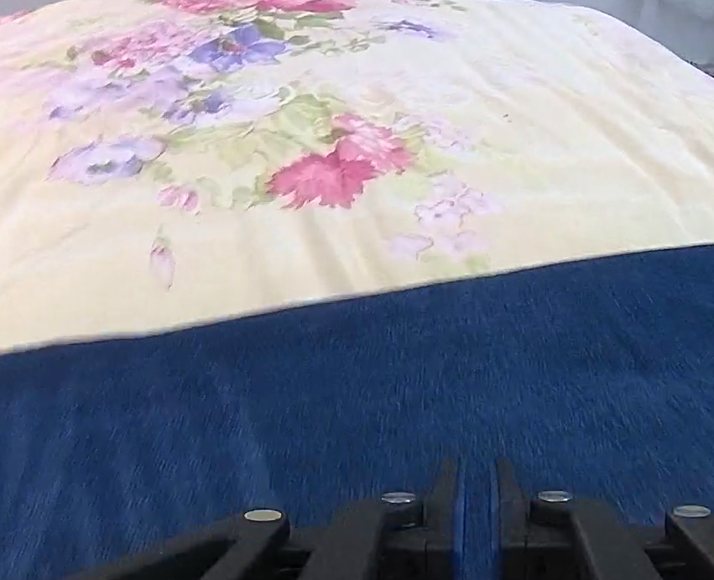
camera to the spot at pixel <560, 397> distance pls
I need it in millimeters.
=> 238
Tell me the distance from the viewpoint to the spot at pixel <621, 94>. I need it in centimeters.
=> 56.4
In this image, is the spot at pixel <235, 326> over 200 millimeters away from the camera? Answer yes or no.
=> yes
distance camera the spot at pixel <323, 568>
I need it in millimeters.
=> 79
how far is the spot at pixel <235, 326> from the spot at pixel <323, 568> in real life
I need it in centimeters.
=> 19.7
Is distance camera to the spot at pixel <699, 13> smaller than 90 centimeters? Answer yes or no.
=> no
